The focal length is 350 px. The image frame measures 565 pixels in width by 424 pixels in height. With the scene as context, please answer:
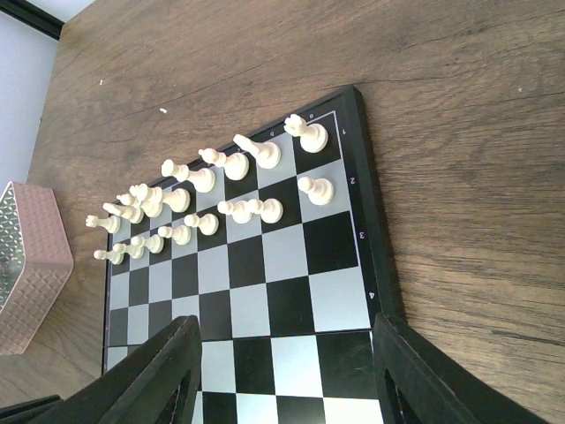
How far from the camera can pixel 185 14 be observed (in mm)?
374

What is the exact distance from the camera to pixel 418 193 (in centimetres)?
18.8

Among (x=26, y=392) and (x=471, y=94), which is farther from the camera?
(x=26, y=392)

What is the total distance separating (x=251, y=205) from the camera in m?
0.205

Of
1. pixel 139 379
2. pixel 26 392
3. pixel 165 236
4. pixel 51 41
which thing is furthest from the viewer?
pixel 51 41

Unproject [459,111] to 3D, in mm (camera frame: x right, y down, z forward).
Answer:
(96, -54, 183)

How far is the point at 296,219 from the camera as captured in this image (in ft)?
0.700

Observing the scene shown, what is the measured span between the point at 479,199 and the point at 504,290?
0.044 metres

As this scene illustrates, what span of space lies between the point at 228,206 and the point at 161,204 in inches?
4.10

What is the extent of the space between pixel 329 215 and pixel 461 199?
69 mm

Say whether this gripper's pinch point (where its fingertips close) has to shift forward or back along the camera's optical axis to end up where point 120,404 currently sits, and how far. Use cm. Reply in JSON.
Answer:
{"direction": "back", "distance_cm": 4.0}

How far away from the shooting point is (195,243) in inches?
10.43

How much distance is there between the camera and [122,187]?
0.385 metres

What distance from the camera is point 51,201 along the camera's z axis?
48.2 cm

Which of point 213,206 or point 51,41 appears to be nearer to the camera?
point 213,206

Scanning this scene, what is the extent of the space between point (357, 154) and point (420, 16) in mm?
96

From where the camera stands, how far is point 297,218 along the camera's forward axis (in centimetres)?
21.3

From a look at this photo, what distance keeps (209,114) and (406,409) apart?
0.940 ft

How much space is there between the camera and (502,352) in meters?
0.153

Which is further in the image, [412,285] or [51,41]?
[51,41]

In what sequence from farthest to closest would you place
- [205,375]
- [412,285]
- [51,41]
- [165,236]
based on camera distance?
[51,41] > [165,236] > [205,375] > [412,285]

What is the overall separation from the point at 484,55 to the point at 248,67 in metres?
0.181

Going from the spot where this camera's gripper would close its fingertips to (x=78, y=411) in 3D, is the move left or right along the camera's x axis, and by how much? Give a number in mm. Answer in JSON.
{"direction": "left", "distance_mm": 32}

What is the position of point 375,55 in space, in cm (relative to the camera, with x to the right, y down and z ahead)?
(6.1, -10.1, 22.1)

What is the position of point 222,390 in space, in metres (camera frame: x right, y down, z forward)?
(-0.038, 0.116, 0.222)

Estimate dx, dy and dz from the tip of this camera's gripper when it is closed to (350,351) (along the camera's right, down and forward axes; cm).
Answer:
(3.5, 3.8, 8.3)

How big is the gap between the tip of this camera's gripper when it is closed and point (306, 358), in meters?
0.108
